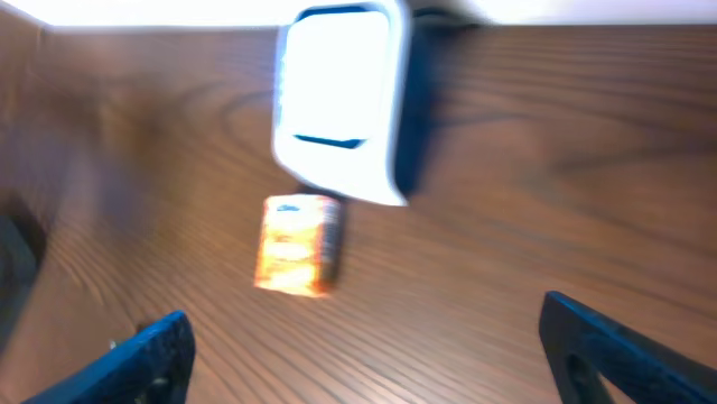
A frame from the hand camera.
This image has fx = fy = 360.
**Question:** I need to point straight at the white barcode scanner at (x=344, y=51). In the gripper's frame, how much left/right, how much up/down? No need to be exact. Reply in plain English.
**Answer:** The in-plane displacement from the gripper axis to the white barcode scanner at (x=344, y=51) amounts to 1 cm left and 6 cm up.

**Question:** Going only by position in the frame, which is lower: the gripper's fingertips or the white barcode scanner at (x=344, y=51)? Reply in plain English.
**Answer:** The gripper's fingertips are lower in the frame.

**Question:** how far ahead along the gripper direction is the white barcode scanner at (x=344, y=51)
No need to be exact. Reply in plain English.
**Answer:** Only counting the approach direction, the white barcode scanner at (x=344, y=51) is forward of the fingertip plane by 16 cm.

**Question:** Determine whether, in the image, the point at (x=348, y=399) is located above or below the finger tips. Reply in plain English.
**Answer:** The point at (x=348, y=399) appears below the finger tips in the image.

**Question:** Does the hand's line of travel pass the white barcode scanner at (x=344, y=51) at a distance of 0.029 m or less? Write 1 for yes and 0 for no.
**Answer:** 0

